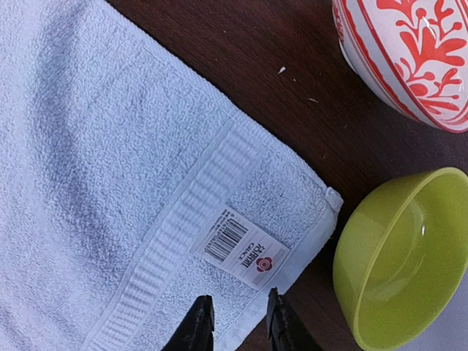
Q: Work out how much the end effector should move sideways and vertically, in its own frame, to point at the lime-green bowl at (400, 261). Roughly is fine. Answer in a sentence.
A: To line the gripper up with the lime-green bowl at (400, 261) in its own frame, it should move 12 cm right and 3 cm down.
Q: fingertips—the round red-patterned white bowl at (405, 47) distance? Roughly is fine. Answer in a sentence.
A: The round red-patterned white bowl at (405, 47) is 18 cm away.
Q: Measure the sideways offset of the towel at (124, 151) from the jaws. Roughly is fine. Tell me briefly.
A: 6 cm left to line up with the towel at (124, 151).
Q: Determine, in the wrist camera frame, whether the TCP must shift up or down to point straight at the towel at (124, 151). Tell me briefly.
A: Up.
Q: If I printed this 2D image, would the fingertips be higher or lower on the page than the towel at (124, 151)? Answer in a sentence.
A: The fingertips are lower in the 2D image.
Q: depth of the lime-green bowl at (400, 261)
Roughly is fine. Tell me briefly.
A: Looks like 14 cm.
